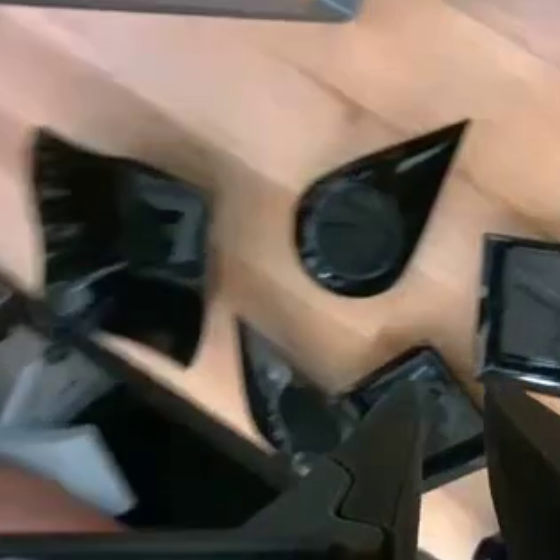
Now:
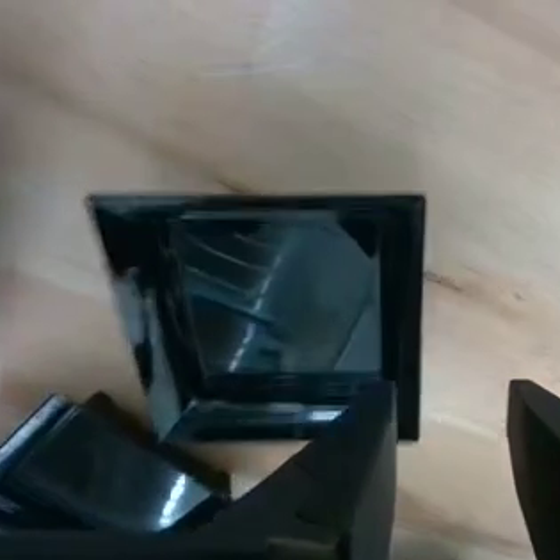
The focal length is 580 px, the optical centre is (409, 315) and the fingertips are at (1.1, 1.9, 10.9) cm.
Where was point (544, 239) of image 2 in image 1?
out of view
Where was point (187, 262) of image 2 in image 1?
[514, 278]
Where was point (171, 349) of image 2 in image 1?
[491, 330]
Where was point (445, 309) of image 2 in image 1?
out of view
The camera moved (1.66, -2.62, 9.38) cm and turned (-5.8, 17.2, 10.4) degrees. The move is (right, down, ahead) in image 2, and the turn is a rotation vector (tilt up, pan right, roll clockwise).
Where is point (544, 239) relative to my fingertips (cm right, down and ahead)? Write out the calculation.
Match in image 1: out of view, so can't triangulate
Estimated depth ≈ 12.8 cm
Right of the camera = (x − centre x) × depth ÷ focal length = (544 − 409) × 12.8 ÷ 580 = 3.0 cm
Down from the camera = (y − centre y) × depth ÷ focal length = (239 − 315) × 12.8 ÷ 580 = -1.7 cm
From the fingertips = (right, down, depth) − fingertips = (3.0, -1.7, 12.8) − (1.1, 1.9, 10.9) = (1.9, -3.6, 1.9) cm
Between the fingers? no
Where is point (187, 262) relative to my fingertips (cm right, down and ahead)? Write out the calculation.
Match in image 1: (514, 278)
Lens distortion: small
Corrected for the turn = (514, 278) rotated by (5.8, -17.2, -10.4) degrees = (326, 216)
Disparity in x = 326 − 187 = 139 px
Pixels from centre = 326 − 409 = -83 px
Depth = (focal length × move right − pixels from centre × move ahead) ÷ disparity = (580 × 1.66 − (-83) × 9.38) ÷ 139 = (962.8 − (-778.54)) ÷ 139 = 1741.34 ÷ 139 = 12.5 cm
Right of the camera = (x − centre x) × depth ÷ focal length = (187 − 409) × 12.5 ÷ 580 = -4.8 cm
Down from the camera = (y − centre y) × depth ÷ focal length = (262 − 315) × 12.5 ÷ 580 = -1.1 cm
From the fingertips = (right, down, depth) − fingertips = (-4.8, -1.1, 12.5) − (1.1, 1.9, 10.9) = (-5.9, -3.0, 1.6) cm
Between the fingers? no
